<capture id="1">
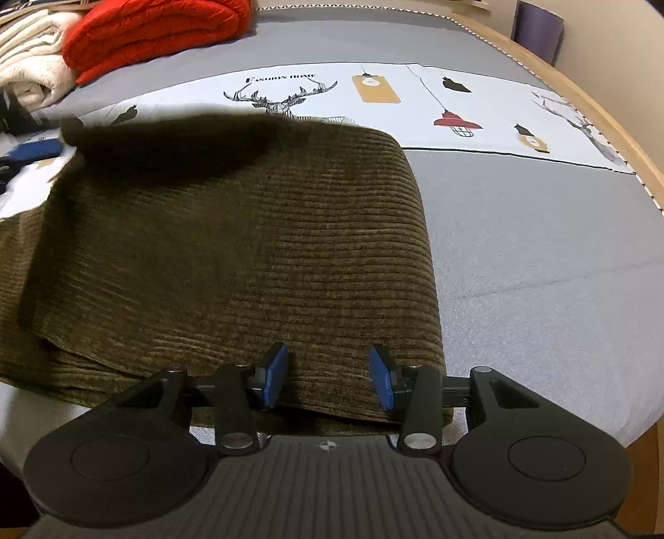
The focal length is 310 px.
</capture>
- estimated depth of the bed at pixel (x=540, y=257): 256mm
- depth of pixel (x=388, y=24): 746mm
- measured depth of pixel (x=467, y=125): 381mm
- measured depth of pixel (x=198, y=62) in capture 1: 553mm
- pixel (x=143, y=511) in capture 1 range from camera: 35mm
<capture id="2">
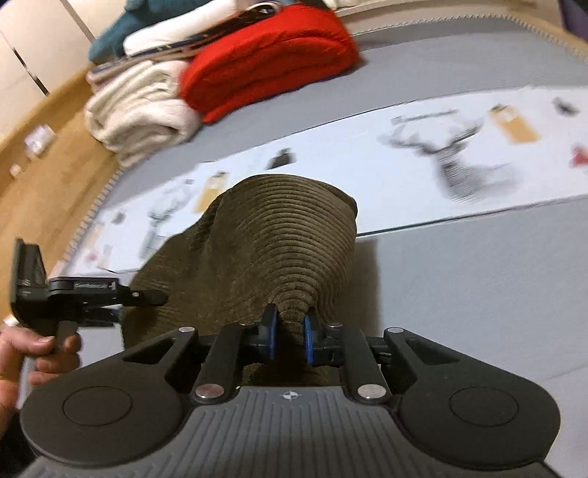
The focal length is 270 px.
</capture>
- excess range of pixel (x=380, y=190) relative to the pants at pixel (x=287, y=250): 218mm
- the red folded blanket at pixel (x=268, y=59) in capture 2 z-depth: 672mm
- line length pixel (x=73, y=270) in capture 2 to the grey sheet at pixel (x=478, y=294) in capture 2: 1111mm
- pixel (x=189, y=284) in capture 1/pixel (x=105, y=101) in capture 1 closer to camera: pixel (x=189, y=284) in capture 1
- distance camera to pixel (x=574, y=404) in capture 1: 178mm
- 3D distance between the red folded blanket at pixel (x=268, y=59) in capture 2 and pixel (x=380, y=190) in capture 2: 587mm
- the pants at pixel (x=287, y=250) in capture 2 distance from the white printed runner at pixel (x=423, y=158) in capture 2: 324mm
